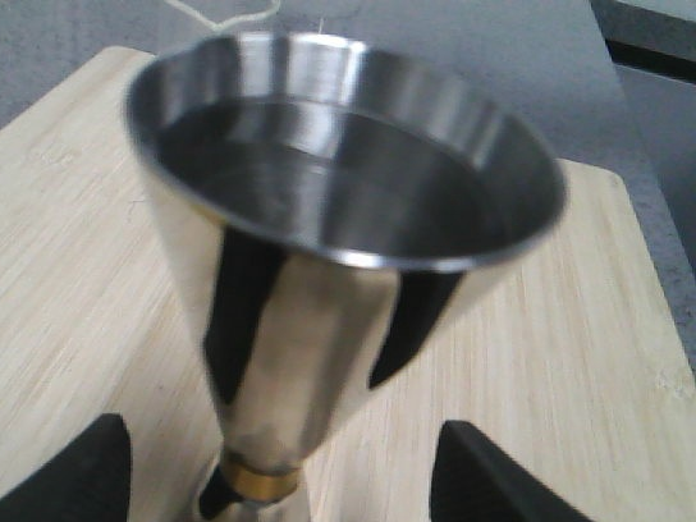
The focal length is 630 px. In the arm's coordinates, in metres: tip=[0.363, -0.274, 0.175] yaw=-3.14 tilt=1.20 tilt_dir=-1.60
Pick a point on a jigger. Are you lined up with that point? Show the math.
Jigger: pixel (342, 192)
Going straight down, the gripper lands at: (285, 460)
Error right in the image ≈ 0.001 m
Error up in the image ≈ 0.010 m
Image right, in the arm's axes = (cos(yaw), sin(yaw)) = (cos(-3.14), sin(-3.14)) = (-1.000, -0.002)
Image up, in the arm's axes = (-sin(yaw), cos(yaw)) = (0.002, -1.000)
Move = error right × image right + error up × image up = 0.001 × (-1.000, -0.002) + 0.010 × (0.002, -1.000) = (-0.001, -0.010) m
Target = tip + move = (0.363, -0.274) + (-0.001, -0.010) = (0.362, -0.284) m
Distance to move = √((-0.001)² + (-0.010)²) = 0.010 m
Lined up (within 0.02 m)? 0.010 < 0.02, so yes
